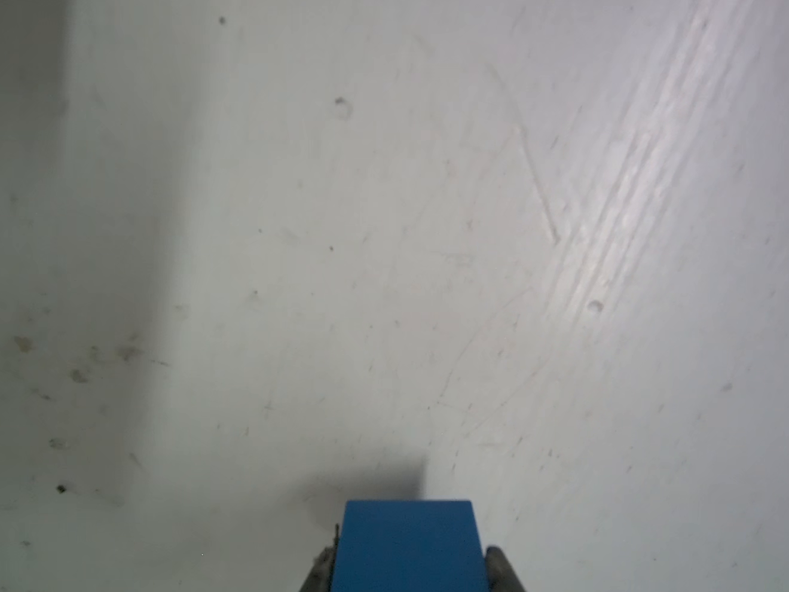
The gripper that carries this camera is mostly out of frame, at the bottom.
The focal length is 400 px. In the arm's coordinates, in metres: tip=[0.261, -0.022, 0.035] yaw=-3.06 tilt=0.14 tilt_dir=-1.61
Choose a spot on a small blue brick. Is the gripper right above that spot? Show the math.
Small blue brick: pixel (408, 583)
Where the gripper would land: (413, 568)
Gap right in the image ≈ -0.001 m
Gap up in the image ≈ 0.012 m (measured parallel to the ground, though from here the point appears below the landing spot)
Image right, in the arm's axes = (cos(yaw), sin(yaw)) = (cos(-3.06), sin(-3.06)) = (-0.997, -0.082)
Image up, in the arm's axes = (-sin(yaw), cos(yaw)) = (0.082, -0.997)
Move = gap right · image right + gap up · image up = -0.001 · (-0.997, -0.082) + 0.012 · (0.082, -0.997) = (0.002, -0.012) m
Target = tip + move = (0.261, -0.022) + (0.002, -0.012) = (0.263, -0.034) m
Length of the move = √(0.002² + (-0.012)²) = 0.012 m
Lined up (within 0.02 m)? 0.012 < 0.02, so yes
